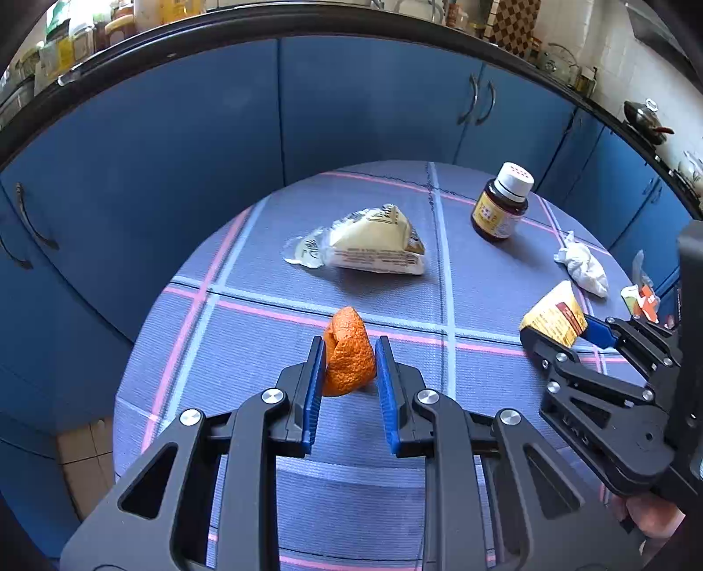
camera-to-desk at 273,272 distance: 186 millimetres
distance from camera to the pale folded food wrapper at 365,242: 169 millimetres
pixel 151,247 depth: 294 millimetres
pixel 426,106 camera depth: 363 millimetres
